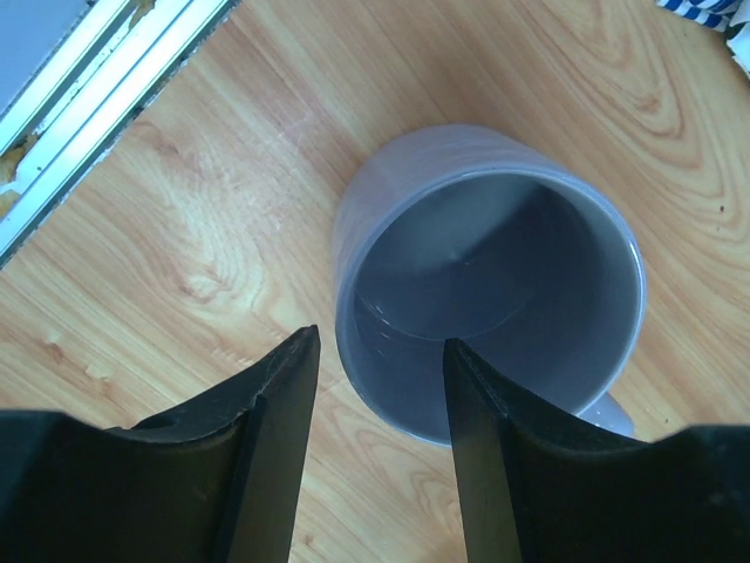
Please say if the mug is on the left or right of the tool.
right
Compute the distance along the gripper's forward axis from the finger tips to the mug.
approx. 6.9 centimetres
